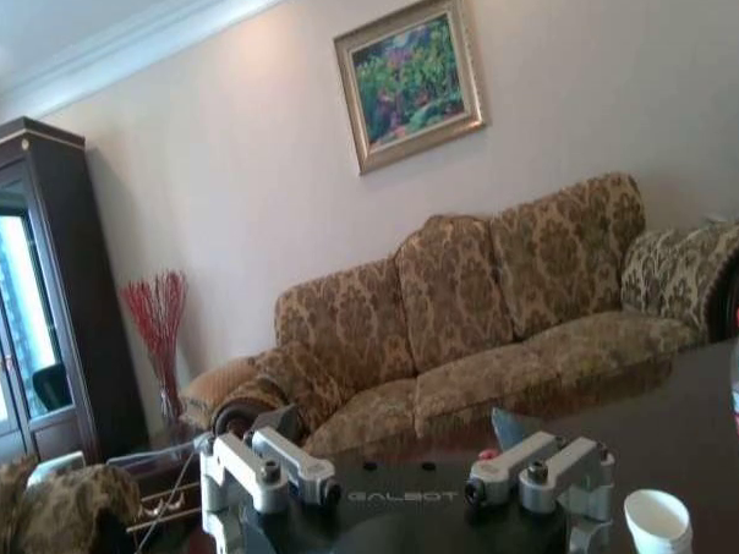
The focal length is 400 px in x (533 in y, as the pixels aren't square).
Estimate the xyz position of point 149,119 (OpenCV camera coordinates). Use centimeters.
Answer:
(-147.7, -79.5, 268.0)

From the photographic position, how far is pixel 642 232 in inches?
78.35

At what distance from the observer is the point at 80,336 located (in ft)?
7.751

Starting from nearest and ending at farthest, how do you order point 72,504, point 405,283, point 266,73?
point 72,504
point 405,283
point 266,73

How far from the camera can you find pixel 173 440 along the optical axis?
219.9cm

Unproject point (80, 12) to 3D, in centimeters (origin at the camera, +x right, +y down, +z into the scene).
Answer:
(-175.8, -120.3, 242.8)

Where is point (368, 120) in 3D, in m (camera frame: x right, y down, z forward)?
(-0.004, -0.727, 2.482)

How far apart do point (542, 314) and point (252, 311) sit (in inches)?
68.91

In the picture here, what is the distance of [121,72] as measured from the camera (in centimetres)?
269.0

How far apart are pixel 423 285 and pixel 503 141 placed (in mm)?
849

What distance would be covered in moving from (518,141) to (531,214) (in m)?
0.459

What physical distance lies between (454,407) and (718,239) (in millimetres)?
1073

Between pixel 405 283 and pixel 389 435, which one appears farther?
pixel 405 283

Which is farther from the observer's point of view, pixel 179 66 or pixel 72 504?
pixel 179 66

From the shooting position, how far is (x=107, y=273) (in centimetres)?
267.0

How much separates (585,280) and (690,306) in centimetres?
54.3

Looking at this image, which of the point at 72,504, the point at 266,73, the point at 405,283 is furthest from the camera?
the point at 266,73

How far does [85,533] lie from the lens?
1.190 meters

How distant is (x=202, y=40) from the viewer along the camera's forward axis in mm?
2615

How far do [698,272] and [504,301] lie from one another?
2.655 ft

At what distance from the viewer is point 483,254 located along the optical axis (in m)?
2.147

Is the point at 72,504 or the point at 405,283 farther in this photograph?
the point at 405,283

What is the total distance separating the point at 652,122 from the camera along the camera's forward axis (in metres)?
2.280
